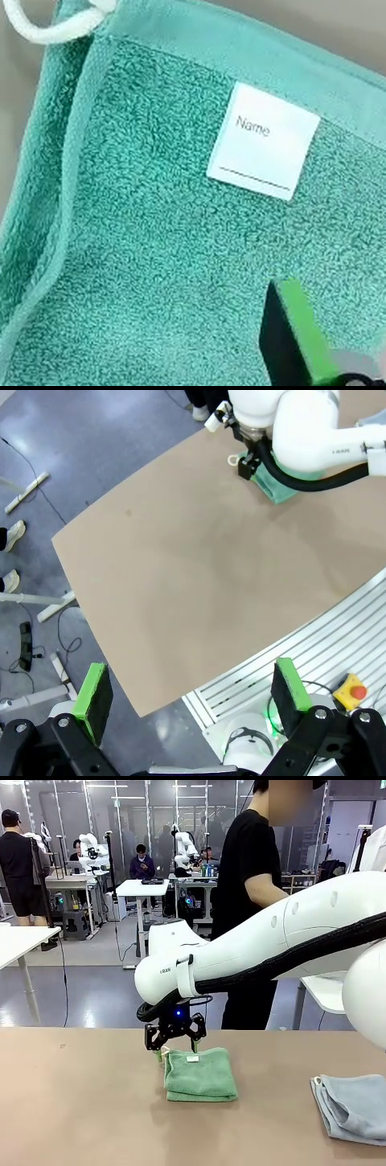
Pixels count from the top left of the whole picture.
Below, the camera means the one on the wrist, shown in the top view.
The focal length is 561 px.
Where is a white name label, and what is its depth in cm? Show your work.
Position in the image: (262, 140)
Endpoints: (248, 189), (278, 98)
Apparent span = √((278 - 248)² + (189 - 98)²) = 96 px
Physical span ≈ 3.1 cm
Distance = focal length · physical span / apparent span = 561 · 3.1 / 96 = 18.1 cm
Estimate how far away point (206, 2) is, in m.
0.178
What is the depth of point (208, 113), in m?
0.168
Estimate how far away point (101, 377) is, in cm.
19.6
